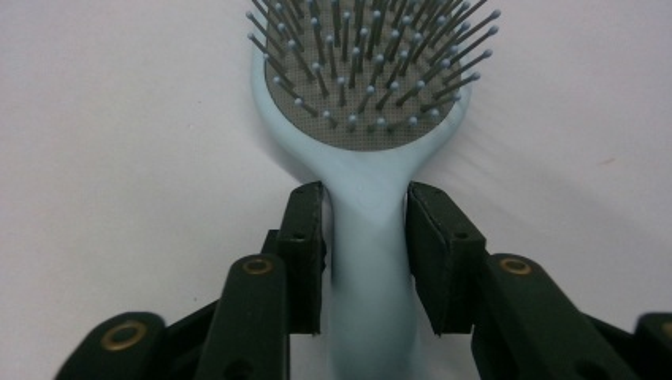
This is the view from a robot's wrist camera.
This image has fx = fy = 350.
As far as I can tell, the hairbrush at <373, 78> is 88 millimeters from the camera.
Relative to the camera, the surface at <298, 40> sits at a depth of 89 millimeters.
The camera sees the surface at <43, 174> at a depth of 118 millimeters.
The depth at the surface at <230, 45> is 132 millimeters.
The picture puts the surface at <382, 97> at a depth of 89 millimeters.
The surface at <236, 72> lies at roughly 129 millimeters from the camera.
